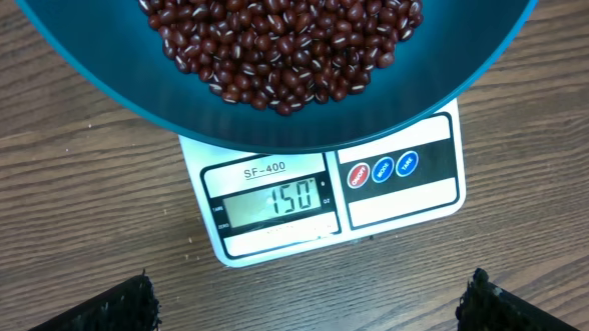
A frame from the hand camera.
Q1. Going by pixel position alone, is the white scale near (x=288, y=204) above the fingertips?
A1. yes

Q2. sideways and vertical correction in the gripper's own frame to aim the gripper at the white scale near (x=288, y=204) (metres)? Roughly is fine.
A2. left: 0.01 m, down: 0.02 m

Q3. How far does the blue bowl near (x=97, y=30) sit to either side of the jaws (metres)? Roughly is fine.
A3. left: 0.07 m

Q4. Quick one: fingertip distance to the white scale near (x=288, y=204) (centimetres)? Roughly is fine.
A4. 9 cm

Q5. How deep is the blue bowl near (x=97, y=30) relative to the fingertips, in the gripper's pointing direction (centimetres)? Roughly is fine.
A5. 5 cm

